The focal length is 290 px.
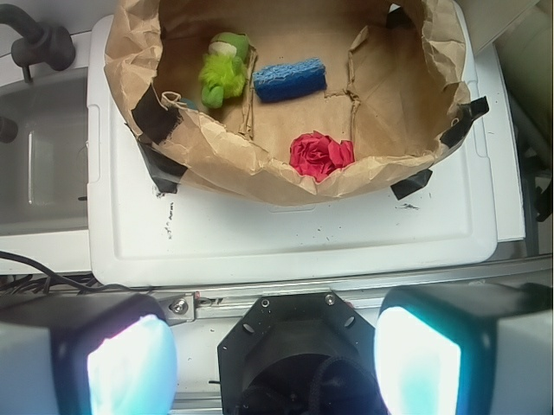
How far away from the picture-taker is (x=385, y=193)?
0.892 feet

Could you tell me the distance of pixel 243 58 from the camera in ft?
0.86

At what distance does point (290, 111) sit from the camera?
0.926ft

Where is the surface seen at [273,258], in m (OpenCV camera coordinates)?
(0.010, 0.045, 0.270)

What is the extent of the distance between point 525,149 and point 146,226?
0.40m

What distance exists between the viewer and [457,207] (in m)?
0.27

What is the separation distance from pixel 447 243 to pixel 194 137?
0.25 metres

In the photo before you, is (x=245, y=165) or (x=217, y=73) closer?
(x=245, y=165)

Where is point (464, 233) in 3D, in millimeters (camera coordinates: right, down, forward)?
(196, 21, 268)

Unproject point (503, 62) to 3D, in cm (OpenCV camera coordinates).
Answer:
(25.7, -16.0, 27.5)

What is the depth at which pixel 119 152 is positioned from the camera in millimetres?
281

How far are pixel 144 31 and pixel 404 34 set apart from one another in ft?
0.80

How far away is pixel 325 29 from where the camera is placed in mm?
283

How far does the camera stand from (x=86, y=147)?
0.29 metres

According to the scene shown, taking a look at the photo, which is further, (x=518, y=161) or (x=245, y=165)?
(x=518, y=161)

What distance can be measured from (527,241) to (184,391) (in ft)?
1.23

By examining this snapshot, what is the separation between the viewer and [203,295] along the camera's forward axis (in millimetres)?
270

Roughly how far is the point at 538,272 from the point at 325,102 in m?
0.28

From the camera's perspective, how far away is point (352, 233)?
27.1 centimetres

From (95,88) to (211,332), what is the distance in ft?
0.91

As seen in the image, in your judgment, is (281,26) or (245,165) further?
(281,26)
